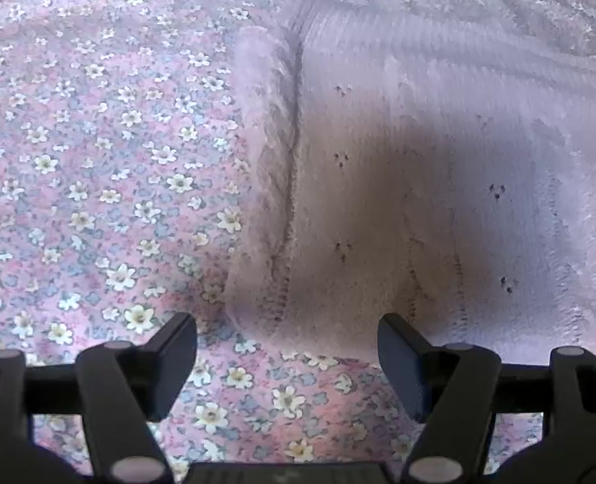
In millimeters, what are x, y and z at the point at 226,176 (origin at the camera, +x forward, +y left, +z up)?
(224, 32, 29)

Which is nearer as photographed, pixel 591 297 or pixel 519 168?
pixel 591 297

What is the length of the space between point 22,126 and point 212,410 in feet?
0.561

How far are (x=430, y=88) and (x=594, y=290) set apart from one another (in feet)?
0.468

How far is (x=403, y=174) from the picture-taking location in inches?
9.23

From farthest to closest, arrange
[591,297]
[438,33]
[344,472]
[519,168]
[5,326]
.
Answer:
[438,33], [519,168], [591,297], [5,326], [344,472]

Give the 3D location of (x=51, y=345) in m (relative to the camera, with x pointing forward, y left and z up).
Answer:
(0.172, 0.092, -0.040)

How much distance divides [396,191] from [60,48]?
20.7 centimetres

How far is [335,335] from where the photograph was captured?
0.618 ft

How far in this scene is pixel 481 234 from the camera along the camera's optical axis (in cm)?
22.1

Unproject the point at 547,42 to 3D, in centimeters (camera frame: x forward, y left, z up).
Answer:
(32.3, -18.6, 14.4)

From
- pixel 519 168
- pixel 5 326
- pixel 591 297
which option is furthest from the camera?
pixel 519 168

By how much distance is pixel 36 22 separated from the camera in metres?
0.273

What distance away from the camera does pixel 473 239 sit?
0.219 meters

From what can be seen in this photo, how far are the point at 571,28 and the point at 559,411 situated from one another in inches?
14.99

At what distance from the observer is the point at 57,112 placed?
23.5 centimetres

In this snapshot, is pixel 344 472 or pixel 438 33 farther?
pixel 438 33

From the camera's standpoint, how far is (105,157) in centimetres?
22.4

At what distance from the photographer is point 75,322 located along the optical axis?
0.179 metres

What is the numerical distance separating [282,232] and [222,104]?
8.2 centimetres

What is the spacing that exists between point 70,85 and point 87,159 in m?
0.057

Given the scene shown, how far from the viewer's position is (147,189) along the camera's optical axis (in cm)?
21.5
